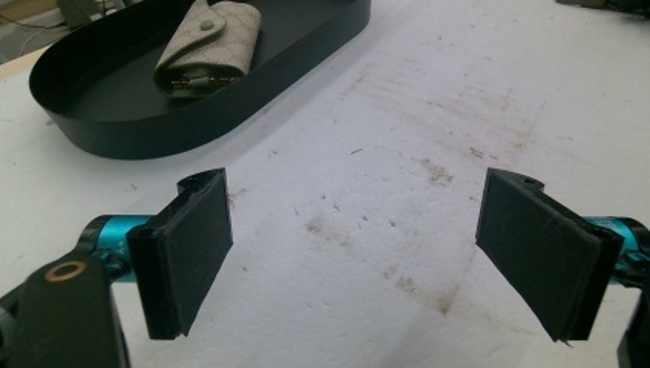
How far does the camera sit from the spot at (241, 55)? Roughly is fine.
The spot at (241, 55) sits about 24 cm away.
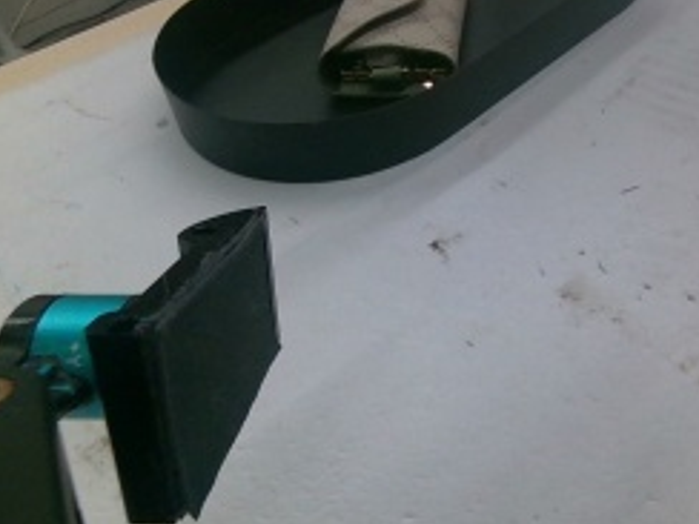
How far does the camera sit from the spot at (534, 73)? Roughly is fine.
The spot at (534, 73) sits about 29 cm away.
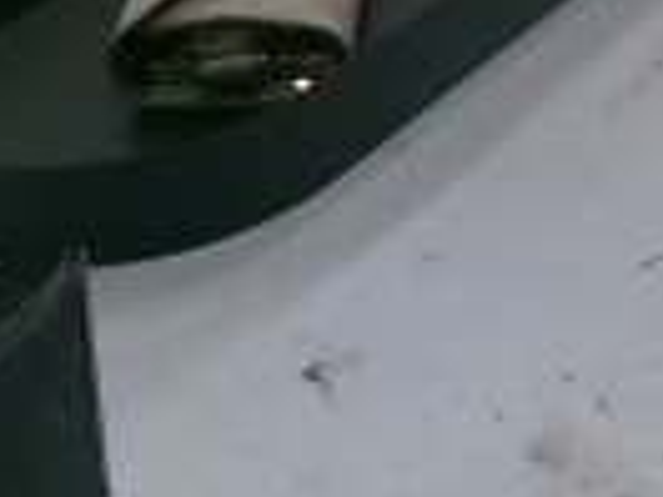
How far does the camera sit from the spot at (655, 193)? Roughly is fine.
The spot at (655, 193) sits about 25 cm away.
